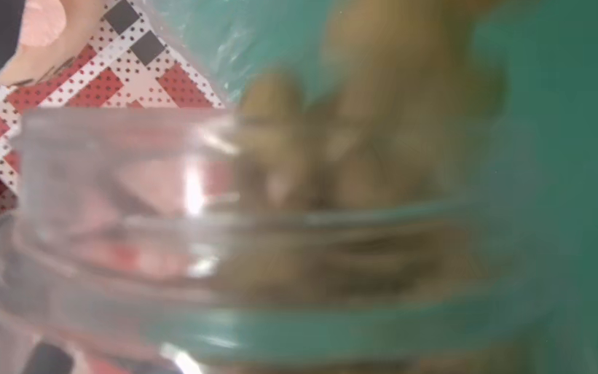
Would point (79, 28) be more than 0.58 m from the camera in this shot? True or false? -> false
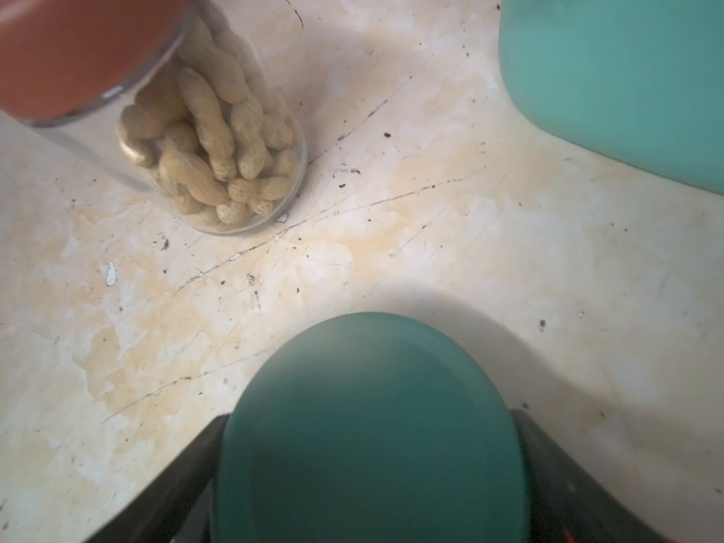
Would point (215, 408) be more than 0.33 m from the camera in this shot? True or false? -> false
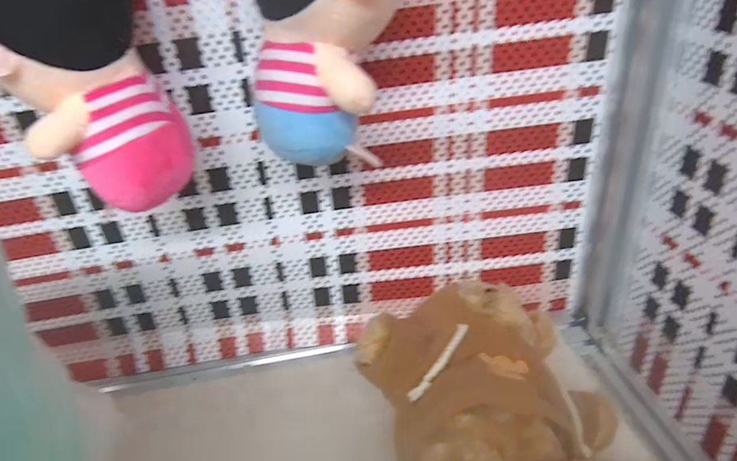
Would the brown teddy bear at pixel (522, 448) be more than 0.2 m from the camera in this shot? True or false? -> true
